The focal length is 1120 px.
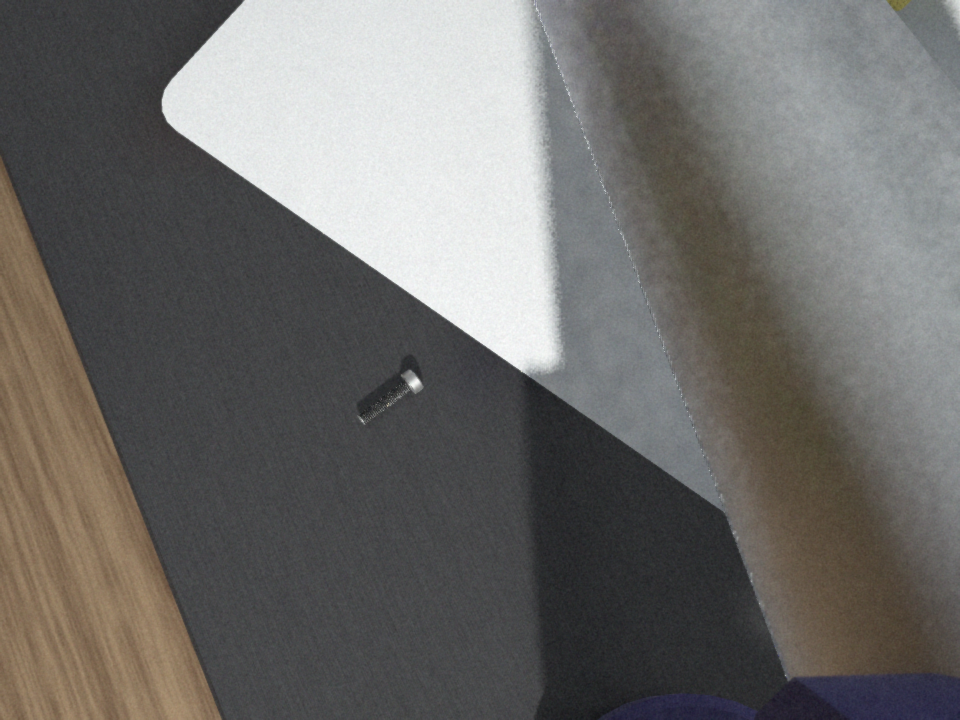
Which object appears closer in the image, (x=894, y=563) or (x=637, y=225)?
(x=894, y=563)

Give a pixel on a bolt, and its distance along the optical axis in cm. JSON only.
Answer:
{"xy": [392, 396], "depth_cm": 43.3}

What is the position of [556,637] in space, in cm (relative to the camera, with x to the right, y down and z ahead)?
(2.8, 10.2, 41.4)

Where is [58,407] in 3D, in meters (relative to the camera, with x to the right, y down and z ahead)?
(-0.442, 0.050, 1.174)

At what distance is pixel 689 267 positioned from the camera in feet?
0.51

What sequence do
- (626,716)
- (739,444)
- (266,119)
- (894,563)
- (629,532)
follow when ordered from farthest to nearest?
(266,119) > (629,532) > (626,716) > (739,444) > (894,563)

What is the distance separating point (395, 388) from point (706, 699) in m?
0.16

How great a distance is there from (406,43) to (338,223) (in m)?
0.09

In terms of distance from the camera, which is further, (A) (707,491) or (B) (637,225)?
(A) (707,491)

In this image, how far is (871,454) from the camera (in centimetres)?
12.1

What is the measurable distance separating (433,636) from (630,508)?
89mm

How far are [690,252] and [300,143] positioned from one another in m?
0.34

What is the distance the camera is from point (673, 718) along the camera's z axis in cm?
37.2

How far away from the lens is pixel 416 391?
1.425ft

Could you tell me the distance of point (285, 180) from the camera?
46.7 cm

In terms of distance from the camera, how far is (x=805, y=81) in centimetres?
15.7

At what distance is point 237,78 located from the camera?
0.48 meters

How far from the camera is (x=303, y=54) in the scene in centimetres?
48.4
